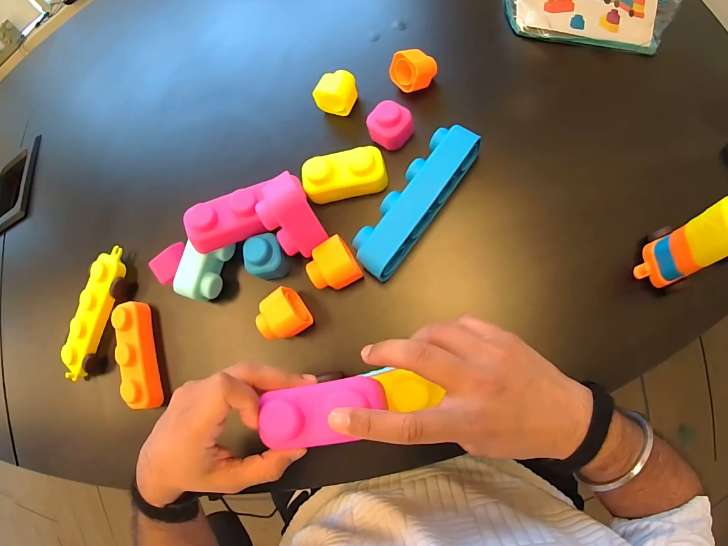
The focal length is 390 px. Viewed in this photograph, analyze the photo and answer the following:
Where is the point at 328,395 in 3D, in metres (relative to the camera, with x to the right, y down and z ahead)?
(-0.023, 0.080, 0.241)

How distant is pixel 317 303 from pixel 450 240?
0.155 meters

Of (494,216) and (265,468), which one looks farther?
(494,216)

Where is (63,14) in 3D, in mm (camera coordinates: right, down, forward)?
(-1907, -1542, 1423)

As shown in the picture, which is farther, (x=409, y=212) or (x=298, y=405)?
(x=409, y=212)

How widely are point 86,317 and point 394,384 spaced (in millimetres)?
423

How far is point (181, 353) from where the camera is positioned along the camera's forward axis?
1.375 ft

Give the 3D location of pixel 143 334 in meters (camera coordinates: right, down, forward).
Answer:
(-0.270, 0.082, 0.415)

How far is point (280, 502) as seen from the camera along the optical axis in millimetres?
521

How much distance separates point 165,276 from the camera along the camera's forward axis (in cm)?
40.3

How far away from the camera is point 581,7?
368 mm

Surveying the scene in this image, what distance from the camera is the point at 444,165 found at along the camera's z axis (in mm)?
364

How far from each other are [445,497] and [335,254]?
0.873ft

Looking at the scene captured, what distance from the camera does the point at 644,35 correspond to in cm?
36.2

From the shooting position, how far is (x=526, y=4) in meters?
0.387

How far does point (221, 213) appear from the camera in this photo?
0.375 metres

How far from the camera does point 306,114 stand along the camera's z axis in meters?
0.470

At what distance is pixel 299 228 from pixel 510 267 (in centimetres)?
21.5

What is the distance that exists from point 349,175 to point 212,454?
29.2 cm

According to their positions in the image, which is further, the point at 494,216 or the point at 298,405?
the point at 494,216

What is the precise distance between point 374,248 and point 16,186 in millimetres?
780
